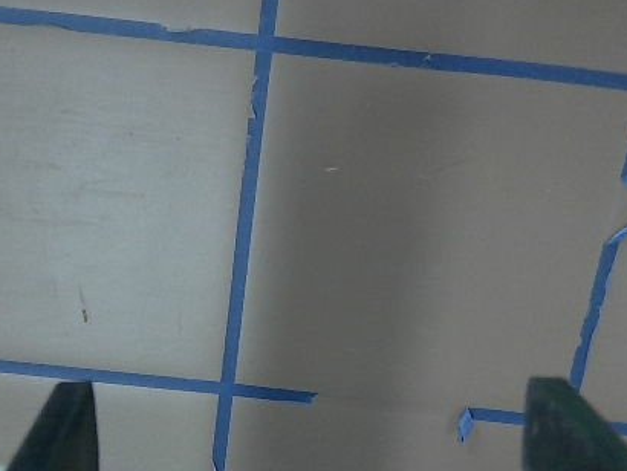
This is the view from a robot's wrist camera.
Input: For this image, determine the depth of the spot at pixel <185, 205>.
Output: 45.6 cm
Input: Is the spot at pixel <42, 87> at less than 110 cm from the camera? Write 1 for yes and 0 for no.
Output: 1
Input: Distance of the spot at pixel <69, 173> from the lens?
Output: 44.6 cm
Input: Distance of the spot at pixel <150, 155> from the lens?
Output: 44.5 cm
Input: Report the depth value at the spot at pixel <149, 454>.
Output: 51.1 cm
